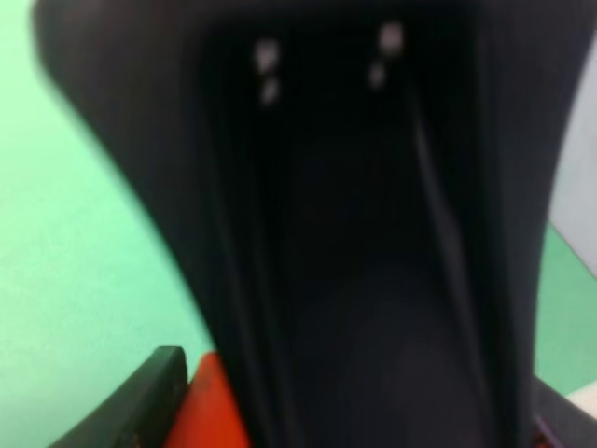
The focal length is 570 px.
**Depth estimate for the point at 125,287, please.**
0.374 m

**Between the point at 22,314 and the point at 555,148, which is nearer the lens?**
the point at 22,314

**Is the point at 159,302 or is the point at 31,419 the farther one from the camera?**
the point at 159,302

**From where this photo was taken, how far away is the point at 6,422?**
0.311 m

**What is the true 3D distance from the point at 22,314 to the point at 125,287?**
0.061 m

